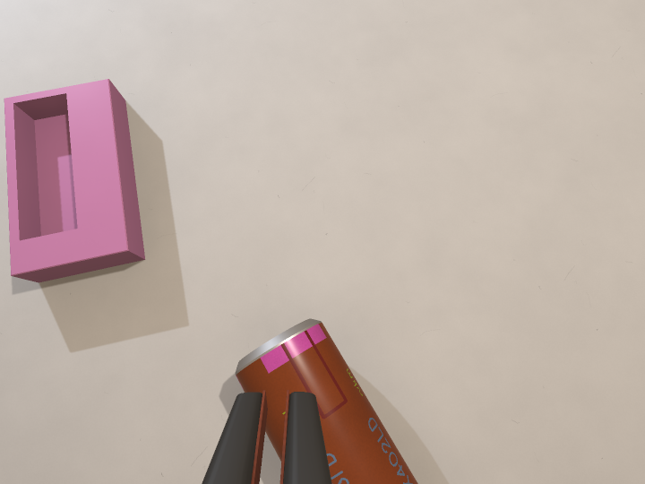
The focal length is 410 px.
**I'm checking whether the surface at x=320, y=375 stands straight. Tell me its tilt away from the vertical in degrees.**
63 degrees.

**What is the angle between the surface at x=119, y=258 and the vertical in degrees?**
0 degrees.

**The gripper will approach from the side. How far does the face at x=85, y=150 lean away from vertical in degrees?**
90 degrees.

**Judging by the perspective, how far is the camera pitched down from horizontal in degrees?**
75 degrees.

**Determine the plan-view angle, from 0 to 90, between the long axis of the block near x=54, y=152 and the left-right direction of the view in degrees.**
77 degrees.

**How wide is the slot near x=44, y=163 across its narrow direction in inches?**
1.3 inches.

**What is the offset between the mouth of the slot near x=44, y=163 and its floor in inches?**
0.8 inches.

